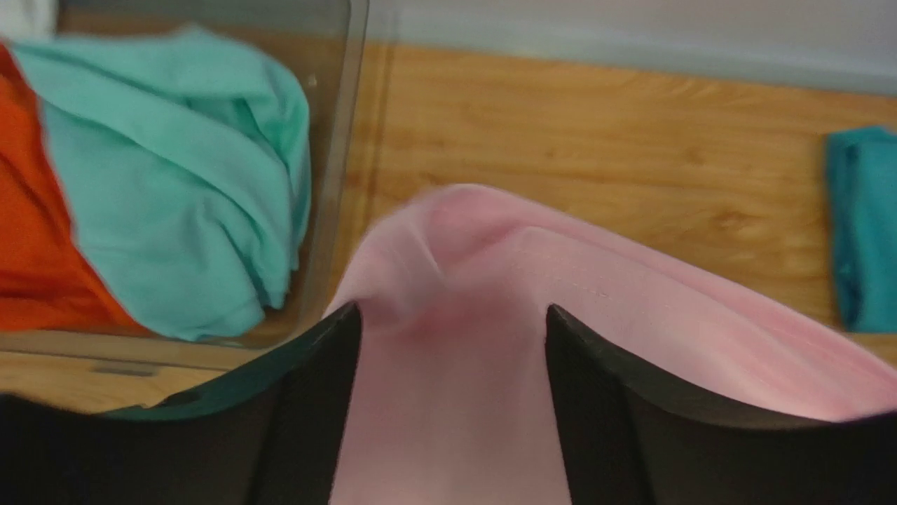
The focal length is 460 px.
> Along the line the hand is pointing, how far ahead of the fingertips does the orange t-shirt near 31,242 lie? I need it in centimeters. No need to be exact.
12
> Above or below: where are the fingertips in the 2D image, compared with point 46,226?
below
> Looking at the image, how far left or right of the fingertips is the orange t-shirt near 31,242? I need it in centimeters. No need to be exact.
left 29
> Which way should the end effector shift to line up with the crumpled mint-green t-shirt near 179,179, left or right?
left
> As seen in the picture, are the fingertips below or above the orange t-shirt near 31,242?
below
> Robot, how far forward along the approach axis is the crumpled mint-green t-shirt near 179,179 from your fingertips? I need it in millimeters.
178
